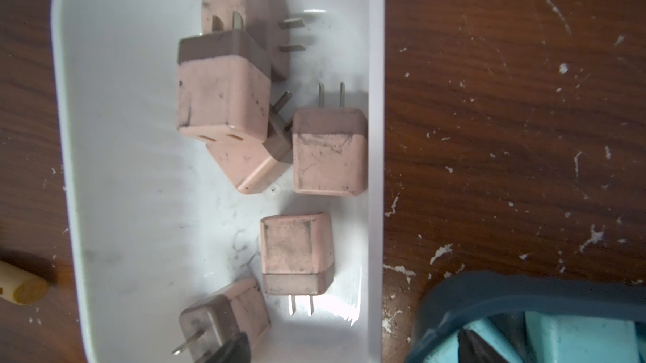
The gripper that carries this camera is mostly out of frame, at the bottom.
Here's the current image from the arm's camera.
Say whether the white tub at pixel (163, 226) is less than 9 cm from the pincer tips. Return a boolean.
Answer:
False
